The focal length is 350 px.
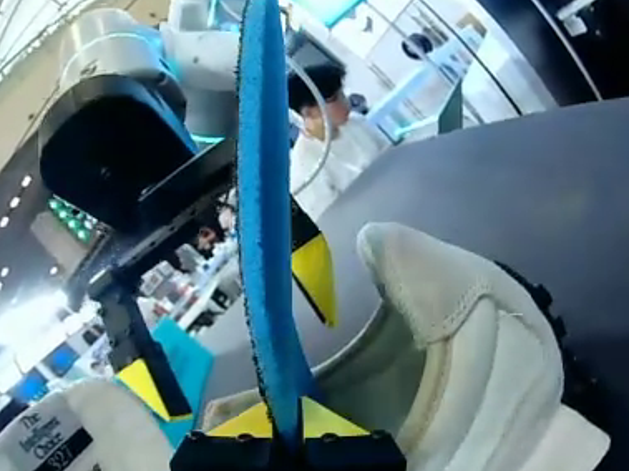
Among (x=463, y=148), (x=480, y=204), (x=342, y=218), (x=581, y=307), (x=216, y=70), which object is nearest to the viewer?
(x=581, y=307)

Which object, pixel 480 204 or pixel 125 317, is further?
pixel 480 204

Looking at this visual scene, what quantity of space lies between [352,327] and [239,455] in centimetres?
28.2

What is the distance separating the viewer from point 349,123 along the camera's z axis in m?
1.39

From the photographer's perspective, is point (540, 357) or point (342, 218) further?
point (342, 218)

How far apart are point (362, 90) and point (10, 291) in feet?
23.12

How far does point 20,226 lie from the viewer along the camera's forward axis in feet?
16.54

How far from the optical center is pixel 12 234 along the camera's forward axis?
4.93m

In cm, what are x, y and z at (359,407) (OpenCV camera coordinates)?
(2.0, 7.3, 13.8)

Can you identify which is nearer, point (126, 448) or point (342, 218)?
point (126, 448)

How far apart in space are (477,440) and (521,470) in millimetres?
34

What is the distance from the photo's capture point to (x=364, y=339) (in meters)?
0.14

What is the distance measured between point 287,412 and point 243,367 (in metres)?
0.46

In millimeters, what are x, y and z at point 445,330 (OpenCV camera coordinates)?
(35, 24, 85)

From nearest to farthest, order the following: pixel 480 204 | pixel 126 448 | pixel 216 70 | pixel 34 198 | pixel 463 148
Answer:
pixel 126 448, pixel 216 70, pixel 480 204, pixel 463 148, pixel 34 198

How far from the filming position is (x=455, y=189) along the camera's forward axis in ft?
1.32

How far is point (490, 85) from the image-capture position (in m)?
1.59

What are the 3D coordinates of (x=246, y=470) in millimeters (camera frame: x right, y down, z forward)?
(-15, 53, 66)

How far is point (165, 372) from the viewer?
159 mm

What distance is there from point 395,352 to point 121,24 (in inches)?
13.08

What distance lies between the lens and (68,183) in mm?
139

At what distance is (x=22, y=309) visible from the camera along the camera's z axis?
16.058 ft

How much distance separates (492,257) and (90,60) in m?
0.34
